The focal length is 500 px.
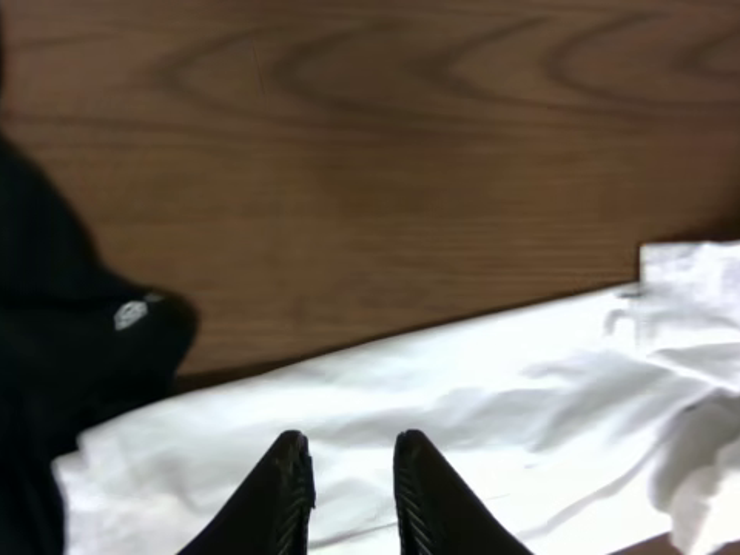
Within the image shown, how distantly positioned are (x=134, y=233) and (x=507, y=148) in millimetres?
277

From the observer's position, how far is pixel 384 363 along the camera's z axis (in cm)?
34.6

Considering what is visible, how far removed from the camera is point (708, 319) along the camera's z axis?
1.202 ft

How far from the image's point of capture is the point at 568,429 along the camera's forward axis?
13.74 inches

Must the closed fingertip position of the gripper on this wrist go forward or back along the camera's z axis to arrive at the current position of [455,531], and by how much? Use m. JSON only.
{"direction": "back", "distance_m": 0.035}

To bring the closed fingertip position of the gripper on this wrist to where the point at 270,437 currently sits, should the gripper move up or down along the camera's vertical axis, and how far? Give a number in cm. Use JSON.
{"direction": "down", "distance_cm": 7.3}

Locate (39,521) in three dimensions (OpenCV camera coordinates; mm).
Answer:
(-207, 153, 303)

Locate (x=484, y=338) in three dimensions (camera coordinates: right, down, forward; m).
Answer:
(0.080, 0.043, 0.354)

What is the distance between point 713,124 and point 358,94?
272 mm

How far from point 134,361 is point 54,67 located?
22.9cm

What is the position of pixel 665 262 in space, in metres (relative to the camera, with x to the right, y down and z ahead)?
(0.214, -0.011, 0.370)

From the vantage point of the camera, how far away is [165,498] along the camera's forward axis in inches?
12.69

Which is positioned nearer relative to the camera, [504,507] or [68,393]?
[68,393]

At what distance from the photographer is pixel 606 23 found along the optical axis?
393mm

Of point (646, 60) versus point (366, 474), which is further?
point (646, 60)

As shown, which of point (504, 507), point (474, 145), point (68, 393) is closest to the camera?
point (68, 393)

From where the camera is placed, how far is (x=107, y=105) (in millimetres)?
359

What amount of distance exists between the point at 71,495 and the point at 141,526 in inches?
1.89

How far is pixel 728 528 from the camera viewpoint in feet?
1.14

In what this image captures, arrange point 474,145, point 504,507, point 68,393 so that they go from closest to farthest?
point 68,393, point 504,507, point 474,145

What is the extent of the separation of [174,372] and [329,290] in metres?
0.12

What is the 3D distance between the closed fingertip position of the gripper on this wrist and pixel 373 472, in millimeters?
260

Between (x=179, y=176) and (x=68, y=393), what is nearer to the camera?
(x=68, y=393)

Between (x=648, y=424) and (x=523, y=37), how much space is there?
299 mm

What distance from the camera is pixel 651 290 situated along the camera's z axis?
367 millimetres

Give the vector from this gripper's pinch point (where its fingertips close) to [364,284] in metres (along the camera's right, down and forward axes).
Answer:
(0.000, -0.029, 0.259)

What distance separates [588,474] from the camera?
34.6 cm
